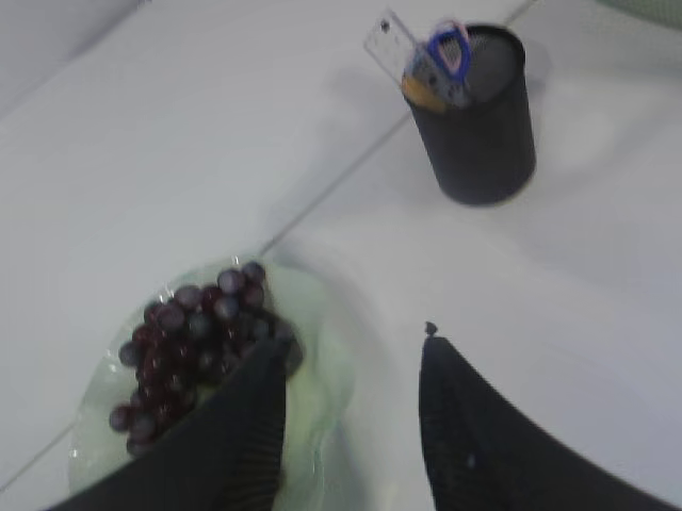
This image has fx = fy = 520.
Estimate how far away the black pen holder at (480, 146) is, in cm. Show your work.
True size: about 7.6 cm
Opposite edges: (416, 121), (527, 109)
Apparent size = sqrt((527 - 416)^2 + (121 - 109)^2) = 112 px
Depth = focal length * true size / apparent size = 520 * 7.6 / 112 = 35.3 cm
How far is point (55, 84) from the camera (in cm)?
83.6
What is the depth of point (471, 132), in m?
0.348
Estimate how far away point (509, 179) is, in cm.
39.9
